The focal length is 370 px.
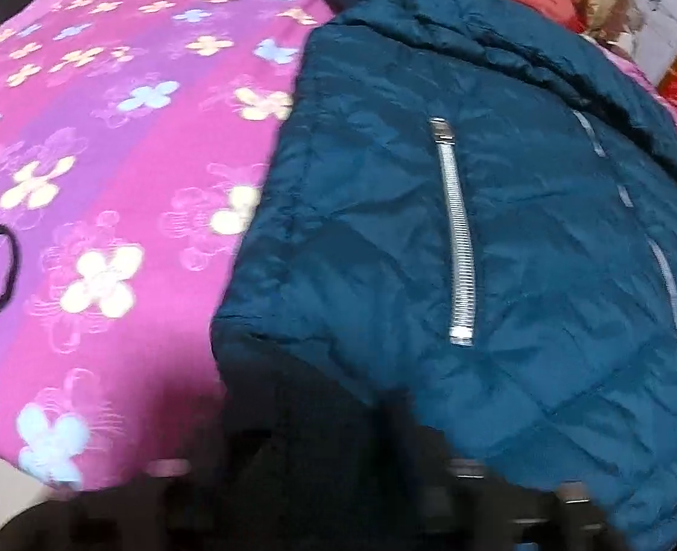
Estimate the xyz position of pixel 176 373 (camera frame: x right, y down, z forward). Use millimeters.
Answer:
(-58, 35, 121)

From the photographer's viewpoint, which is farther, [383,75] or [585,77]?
[585,77]

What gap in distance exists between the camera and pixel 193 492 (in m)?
0.066

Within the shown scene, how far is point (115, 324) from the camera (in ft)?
0.409

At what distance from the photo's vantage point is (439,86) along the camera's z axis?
0.233m

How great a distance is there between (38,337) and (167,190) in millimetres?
91

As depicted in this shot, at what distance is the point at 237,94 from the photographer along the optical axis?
213mm

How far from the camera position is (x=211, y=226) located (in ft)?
0.513

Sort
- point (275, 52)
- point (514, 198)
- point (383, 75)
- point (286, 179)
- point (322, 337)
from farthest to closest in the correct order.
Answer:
point (275, 52) → point (383, 75) → point (514, 198) → point (286, 179) → point (322, 337)

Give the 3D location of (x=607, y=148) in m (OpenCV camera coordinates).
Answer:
(0.260, -0.127, 0.273)

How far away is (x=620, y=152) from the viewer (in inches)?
10.75

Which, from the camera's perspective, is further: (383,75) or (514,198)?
(383,75)

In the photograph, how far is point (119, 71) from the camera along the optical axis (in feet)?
0.709

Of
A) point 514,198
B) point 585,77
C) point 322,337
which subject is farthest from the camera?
point 585,77

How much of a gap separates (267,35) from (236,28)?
0.037 metres

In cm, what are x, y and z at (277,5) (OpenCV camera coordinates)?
(-6.1, -29.7, 32.4)

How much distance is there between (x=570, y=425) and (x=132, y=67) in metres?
0.344

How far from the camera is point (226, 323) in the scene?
0.115 metres

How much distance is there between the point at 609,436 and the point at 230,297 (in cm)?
15.9

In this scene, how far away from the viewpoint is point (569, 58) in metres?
0.282

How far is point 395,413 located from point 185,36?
331 millimetres

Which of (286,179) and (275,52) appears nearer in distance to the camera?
(286,179)

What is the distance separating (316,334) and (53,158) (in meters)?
0.188
